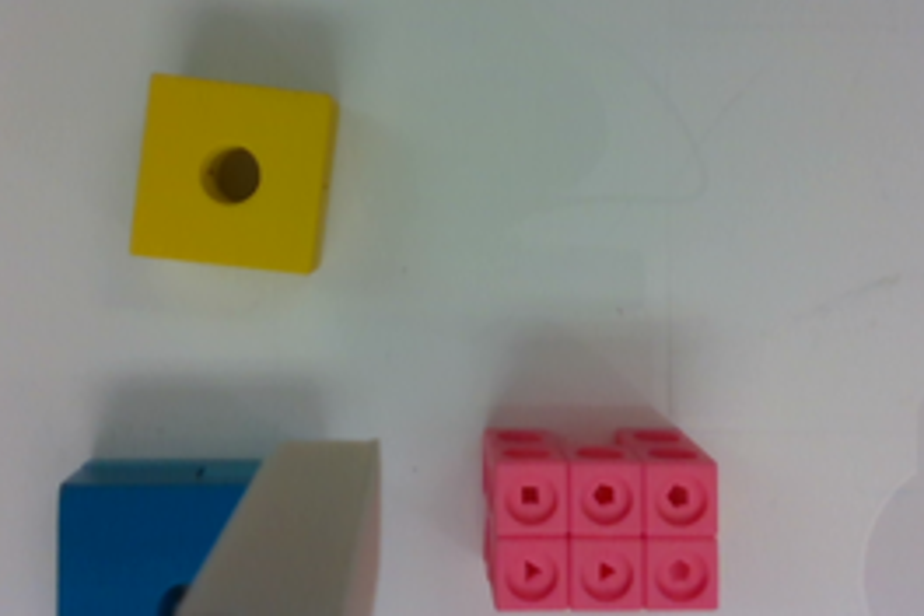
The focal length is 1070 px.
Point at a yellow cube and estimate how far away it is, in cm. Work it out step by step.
Position in the image: (239, 155)
Endpoints: (140, 163), (327, 186)
Span in pixels = √((327 - 140)² + (186 - 163)²) = 188 px
True span ≈ 4.9 cm
Distance = focal length × true span / span in pixels = 1070 × 4.9 / 188 = 27.9 cm
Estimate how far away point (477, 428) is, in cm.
31.1
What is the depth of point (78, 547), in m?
0.282
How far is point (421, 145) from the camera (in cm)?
31.2
